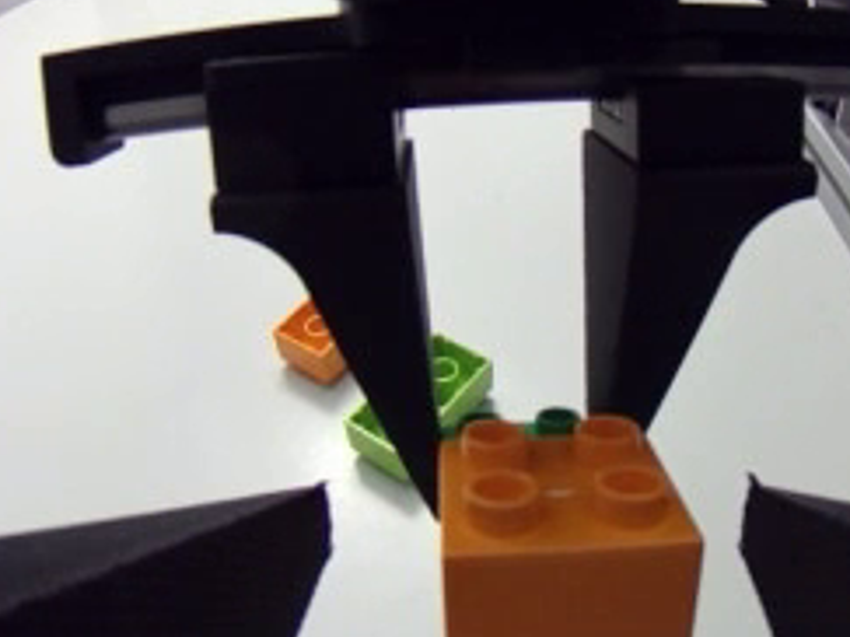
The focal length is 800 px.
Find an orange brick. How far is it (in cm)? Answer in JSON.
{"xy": [571, 533], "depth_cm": 9.5}
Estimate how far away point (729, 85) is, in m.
0.120
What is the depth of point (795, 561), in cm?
9.6
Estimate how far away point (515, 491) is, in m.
0.101
